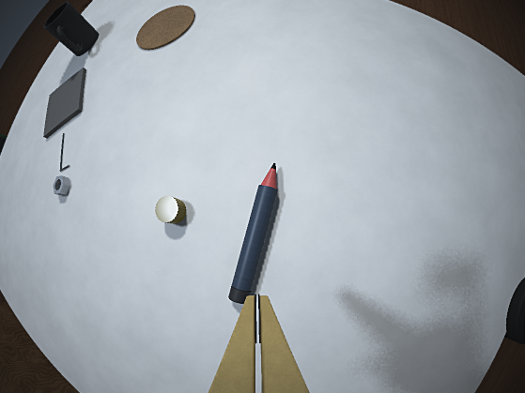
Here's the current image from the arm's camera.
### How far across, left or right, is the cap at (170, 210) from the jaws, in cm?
Left 8.2 centimetres.

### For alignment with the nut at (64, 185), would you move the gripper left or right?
Left.

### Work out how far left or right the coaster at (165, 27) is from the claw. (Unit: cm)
Left 14.0 centimetres.

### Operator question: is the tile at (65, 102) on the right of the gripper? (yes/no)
No.

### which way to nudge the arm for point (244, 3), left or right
Left.

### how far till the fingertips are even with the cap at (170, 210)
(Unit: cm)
11.6 centimetres.

